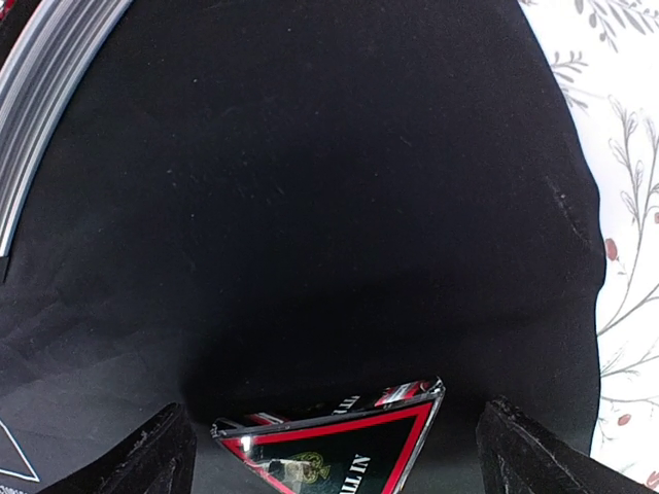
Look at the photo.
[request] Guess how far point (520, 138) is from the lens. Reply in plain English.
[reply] It's about 8.8 cm away.
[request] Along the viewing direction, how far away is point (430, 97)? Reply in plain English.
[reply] The camera is 8.9 cm from point (430, 97).
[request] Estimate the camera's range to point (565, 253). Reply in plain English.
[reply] Close to 9.0 cm.
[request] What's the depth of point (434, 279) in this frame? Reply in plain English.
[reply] Roughly 9.1 cm from the viewpoint.
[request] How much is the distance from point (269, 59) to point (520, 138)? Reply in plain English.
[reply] Best guess: 7.6 cm.
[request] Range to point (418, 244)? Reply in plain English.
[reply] About 9.1 cm.
